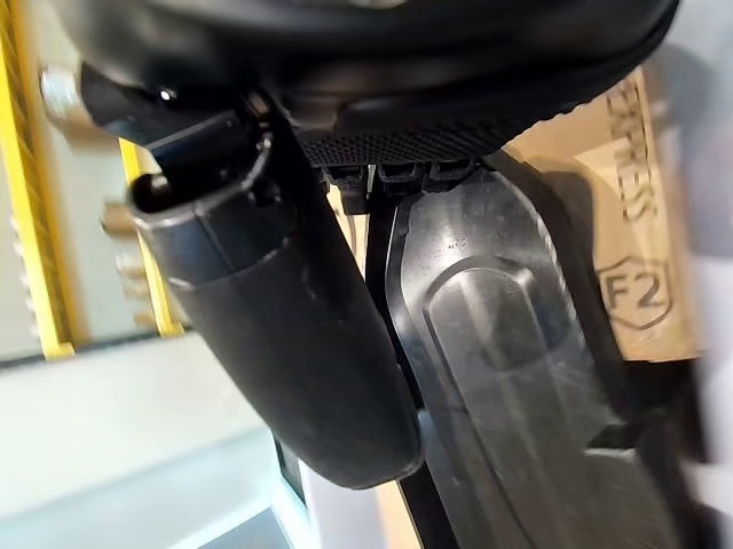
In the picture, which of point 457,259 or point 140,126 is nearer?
point 140,126

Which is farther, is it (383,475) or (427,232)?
(427,232)

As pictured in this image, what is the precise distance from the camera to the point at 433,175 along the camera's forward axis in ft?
0.358

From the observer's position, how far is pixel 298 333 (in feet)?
0.202

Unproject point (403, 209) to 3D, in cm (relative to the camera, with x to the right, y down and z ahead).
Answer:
(1.8, -3.4, 15.9)

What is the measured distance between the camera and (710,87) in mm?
85

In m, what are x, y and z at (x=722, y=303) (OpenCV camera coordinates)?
(0.110, 0.006, 0.106)

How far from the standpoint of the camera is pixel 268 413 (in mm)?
70

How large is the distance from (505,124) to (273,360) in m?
0.061

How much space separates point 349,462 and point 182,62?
7.9cm

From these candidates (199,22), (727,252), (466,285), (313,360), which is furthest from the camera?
(466,285)

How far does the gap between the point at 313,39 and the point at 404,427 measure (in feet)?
0.244

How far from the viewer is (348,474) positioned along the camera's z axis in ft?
0.258

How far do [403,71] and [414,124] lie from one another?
13 millimetres

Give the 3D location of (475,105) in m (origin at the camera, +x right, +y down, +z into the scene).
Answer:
(0.019, -0.030, 0.059)

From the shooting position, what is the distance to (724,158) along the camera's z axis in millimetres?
88

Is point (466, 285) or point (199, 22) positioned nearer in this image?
point (199, 22)

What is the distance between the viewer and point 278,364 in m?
0.063

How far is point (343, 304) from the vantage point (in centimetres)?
6.4

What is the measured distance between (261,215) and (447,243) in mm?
113

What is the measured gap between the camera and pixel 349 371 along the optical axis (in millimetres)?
68

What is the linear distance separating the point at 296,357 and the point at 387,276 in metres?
0.118

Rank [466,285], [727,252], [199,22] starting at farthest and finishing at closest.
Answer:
1. [466,285]
2. [727,252]
3. [199,22]
